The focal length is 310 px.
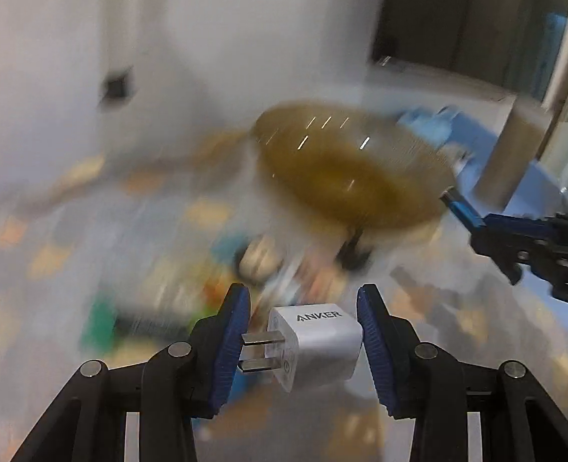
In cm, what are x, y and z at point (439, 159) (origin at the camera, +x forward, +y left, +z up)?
(39.1, -22.2, 10.0)

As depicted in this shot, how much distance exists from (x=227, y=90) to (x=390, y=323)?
42.0 centimetres

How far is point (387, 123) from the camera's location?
0.449 m

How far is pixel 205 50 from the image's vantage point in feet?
1.177

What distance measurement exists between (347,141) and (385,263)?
0.225 metres

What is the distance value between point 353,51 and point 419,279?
0.400 m

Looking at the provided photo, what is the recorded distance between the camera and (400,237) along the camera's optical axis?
353mm

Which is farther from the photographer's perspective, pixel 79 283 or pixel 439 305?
pixel 439 305

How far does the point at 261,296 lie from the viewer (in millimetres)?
231

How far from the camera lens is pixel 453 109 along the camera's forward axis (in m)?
0.578

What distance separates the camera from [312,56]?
0.439 meters

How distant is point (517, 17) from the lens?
427 millimetres

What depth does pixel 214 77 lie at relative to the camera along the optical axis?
39.4 centimetres

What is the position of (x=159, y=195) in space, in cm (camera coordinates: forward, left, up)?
(32.7, 14.1, 3.8)

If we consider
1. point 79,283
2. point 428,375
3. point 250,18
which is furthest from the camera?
point 250,18

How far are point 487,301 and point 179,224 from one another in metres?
0.353

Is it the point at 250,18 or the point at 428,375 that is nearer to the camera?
the point at 428,375

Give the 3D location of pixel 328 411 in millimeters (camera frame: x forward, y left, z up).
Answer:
(202, -31, -136)

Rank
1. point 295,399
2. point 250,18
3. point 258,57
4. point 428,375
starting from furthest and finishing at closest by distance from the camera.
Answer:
1. point 258,57
2. point 250,18
3. point 295,399
4. point 428,375

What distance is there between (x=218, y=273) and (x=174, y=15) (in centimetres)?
32.4

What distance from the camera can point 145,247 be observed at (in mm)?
281

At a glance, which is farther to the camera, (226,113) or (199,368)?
(226,113)

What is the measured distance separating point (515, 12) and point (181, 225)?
31.64 inches
